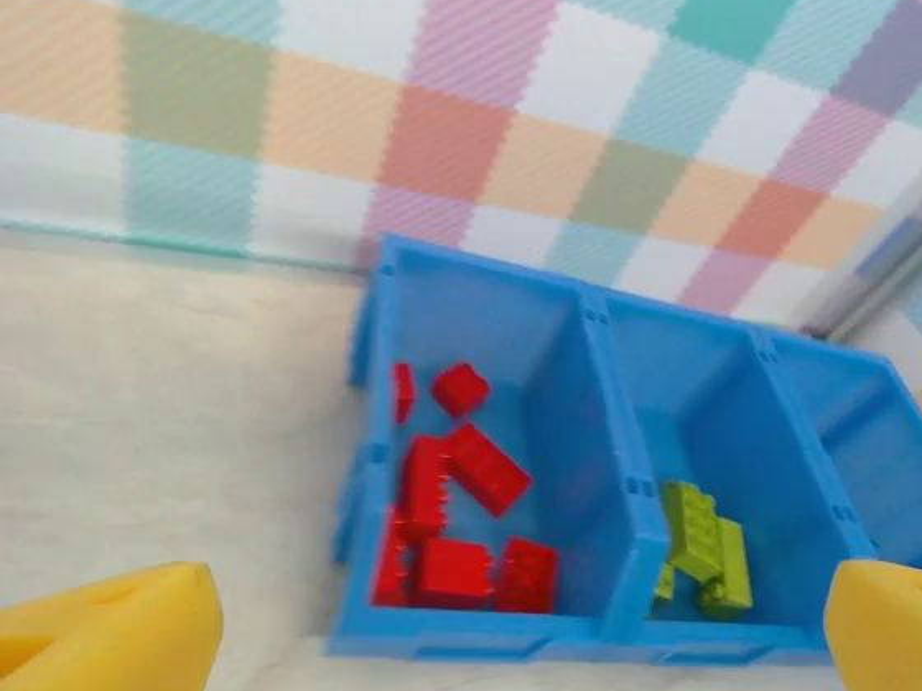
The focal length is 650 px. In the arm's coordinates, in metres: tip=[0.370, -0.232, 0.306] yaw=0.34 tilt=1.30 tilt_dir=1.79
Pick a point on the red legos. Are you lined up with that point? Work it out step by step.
Red legos: at (425, 491)
Spot straight below the gripper: below the picture
Error right in the picture: about 0.045 m
Error up in the picture: about 0.189 m
Picture right, in the arm's axes = (cos(yaw), sin(yaw)) = (cos(0.34), sin(0.34)) = (0.943, 0.333)
Picture up, in the arm's axes = (-sin(yaw), cos(yaw)) = (-0.333, 0.943)
Move = error right * picture right + error up * picture up = 0.045 * (0.943, 0.333) + 0.189 * (-0.333, 0.943) = (-0.021, 0.193) m
Goal = tip + move = (0.370, -0.232) + (-0.021, 0.193) = (0.349, -0.039) m
Length of the move = sqrt((-0.021)^2 + 0.193^2) = 0.194 m
Lined up (within 0.02 m)? 0.194 >= 0.02, so no
